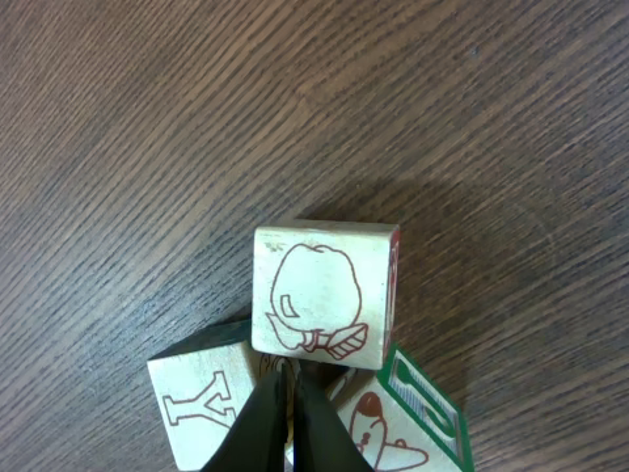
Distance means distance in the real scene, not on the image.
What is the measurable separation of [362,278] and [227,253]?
0.055 meters

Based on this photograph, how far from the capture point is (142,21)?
0.429ft

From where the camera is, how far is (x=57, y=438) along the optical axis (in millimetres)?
157

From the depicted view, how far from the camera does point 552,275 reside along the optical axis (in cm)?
10.8

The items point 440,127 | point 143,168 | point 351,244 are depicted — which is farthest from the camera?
point 143,168

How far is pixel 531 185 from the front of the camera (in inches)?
4.22

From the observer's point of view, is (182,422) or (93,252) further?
(93,252)

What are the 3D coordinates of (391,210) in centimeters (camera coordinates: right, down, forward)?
(2.0, -0.7, 11.6)

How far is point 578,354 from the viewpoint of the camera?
10.8 cm

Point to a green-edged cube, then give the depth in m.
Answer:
(412, 413), 0.091 m

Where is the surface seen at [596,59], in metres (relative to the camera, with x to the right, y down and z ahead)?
(0.065, -0.041, 0.101)

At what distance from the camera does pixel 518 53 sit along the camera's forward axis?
10.5cm

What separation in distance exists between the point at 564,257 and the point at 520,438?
0.049 metres

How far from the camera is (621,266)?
0.104 meters

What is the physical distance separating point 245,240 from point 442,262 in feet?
0.186

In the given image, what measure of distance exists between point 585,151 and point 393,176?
0.146 ft

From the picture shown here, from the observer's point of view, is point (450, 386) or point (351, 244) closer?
point (351, 244)

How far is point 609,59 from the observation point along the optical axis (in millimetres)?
100
